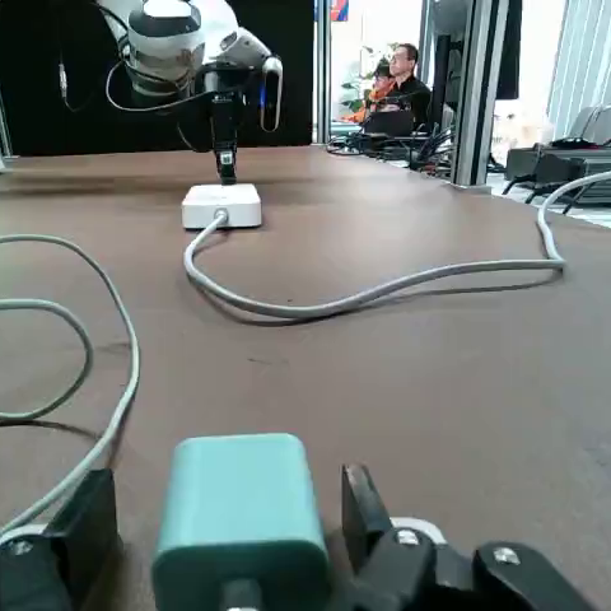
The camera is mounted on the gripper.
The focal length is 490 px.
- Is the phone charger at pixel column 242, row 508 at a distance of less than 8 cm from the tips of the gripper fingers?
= Yes.
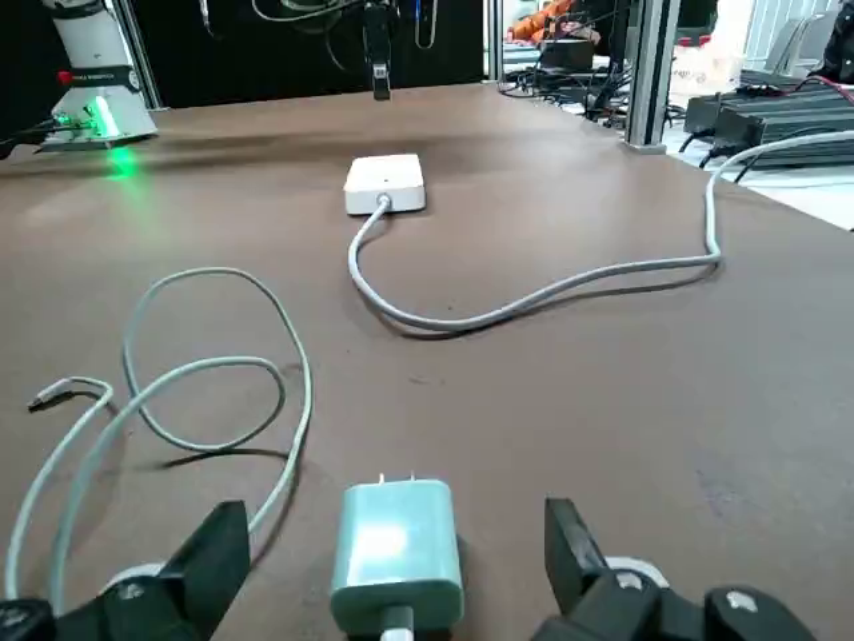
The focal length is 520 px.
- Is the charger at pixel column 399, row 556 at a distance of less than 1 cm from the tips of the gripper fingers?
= No.
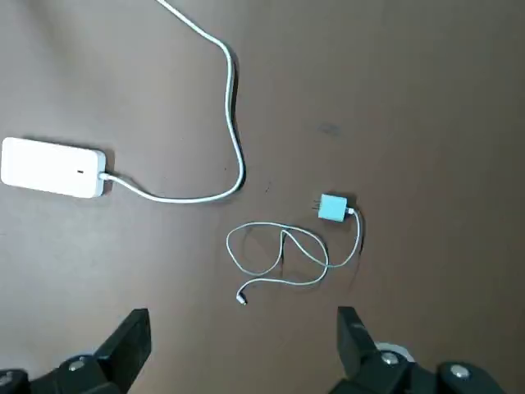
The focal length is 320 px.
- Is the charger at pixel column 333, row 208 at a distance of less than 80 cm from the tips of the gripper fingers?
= Yes.
